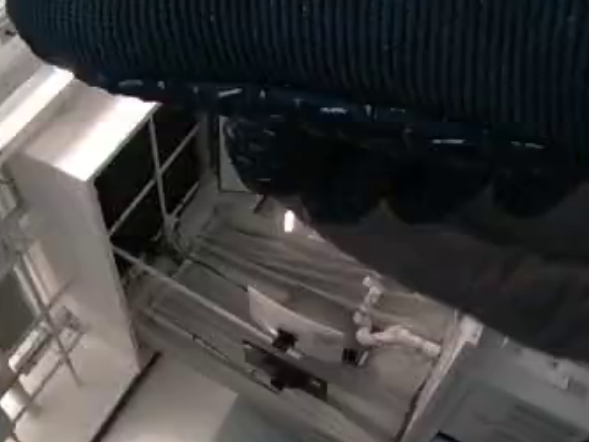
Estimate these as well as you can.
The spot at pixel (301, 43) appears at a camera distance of 4 inches.
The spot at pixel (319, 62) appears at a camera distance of 4 inches.
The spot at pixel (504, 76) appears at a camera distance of 3 inches.
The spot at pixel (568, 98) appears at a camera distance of 3 inches.
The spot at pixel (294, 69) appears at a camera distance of 4 inches.
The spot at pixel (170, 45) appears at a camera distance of 4 inches.
